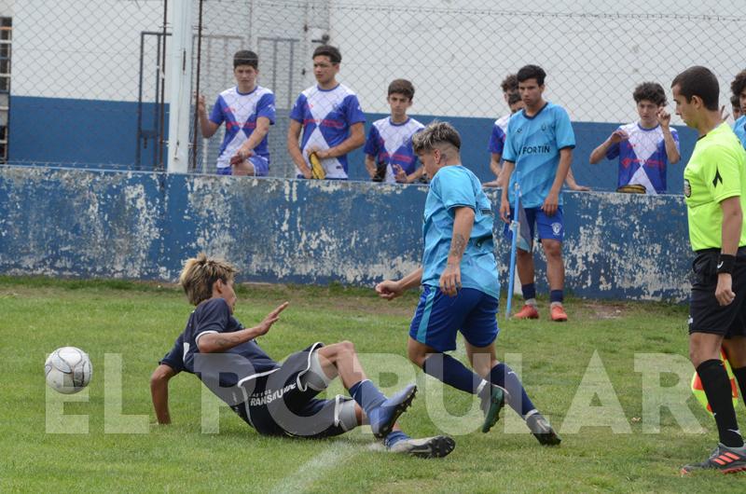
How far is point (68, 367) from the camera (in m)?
13.242
